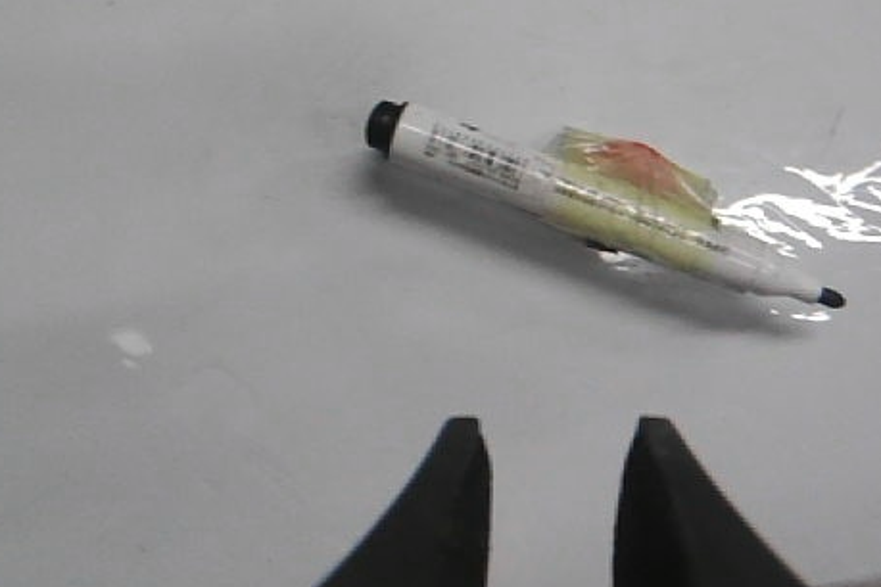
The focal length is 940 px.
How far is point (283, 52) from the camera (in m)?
0.259
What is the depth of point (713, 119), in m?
0.265
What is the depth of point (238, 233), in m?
0.260
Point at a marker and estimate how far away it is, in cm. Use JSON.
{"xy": [605, 188], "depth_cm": 24.0}
